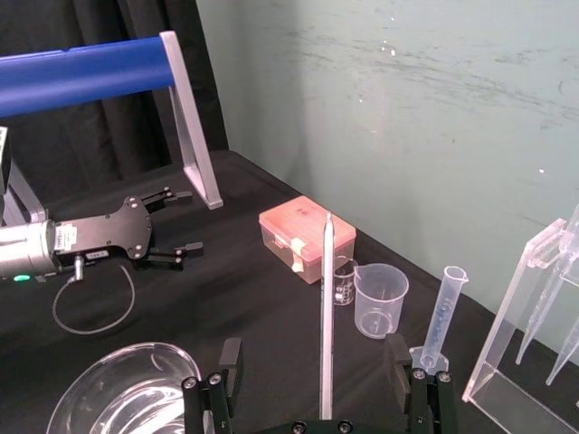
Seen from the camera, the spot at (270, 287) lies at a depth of 47.1 cm.
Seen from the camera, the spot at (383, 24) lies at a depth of 68.3 cm.
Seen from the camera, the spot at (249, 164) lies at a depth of 77.5 cm.
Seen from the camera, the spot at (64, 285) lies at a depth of 49.8 cm.
